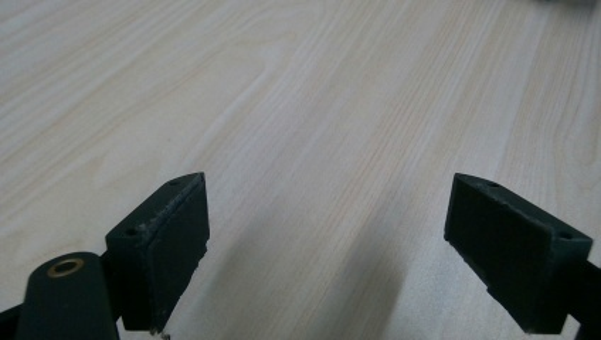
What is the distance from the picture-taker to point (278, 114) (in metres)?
0.150

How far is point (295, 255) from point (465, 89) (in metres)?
0.128

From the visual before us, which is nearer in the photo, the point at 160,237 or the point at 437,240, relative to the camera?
the point at 160,237

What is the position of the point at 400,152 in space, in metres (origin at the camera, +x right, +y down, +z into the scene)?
(0.047, -0.008, 0.145)

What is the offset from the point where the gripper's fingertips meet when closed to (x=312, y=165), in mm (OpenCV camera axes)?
(-4, -10, 25)

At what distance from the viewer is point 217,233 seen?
0.400 feet

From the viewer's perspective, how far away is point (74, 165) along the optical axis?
0.131 metres

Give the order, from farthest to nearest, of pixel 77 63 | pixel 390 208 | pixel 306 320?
pixel 77 63
pixel 390 208
pixel 306 320

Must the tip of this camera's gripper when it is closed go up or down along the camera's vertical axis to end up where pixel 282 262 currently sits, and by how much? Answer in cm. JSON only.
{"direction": "down", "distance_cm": 2.8}

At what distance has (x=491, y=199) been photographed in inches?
3.09

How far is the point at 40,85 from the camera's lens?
0.490ft

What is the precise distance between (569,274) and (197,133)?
13.5cm

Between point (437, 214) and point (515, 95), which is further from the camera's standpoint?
point (515, 95)

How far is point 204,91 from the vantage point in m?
0.153

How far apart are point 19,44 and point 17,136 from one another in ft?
0.200

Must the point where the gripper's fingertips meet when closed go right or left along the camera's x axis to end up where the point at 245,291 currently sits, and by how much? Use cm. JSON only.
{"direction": "left", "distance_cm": 3.0}

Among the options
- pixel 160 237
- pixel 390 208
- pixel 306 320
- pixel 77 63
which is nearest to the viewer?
pixel 160 237

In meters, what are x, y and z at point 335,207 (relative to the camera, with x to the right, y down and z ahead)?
(0.015, 0.016, 0.130)

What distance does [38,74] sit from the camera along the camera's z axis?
152 mm

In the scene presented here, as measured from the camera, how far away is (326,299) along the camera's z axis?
0.372 ft

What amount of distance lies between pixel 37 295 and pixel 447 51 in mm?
203

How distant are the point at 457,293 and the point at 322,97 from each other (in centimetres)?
10.5

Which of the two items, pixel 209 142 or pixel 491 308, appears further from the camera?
pixel 209 142

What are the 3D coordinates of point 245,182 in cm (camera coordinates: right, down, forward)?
(-2.4, 0.5, 13.3)

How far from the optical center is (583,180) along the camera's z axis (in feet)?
0.472

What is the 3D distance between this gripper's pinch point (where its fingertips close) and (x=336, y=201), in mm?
19

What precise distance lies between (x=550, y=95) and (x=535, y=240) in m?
0.144
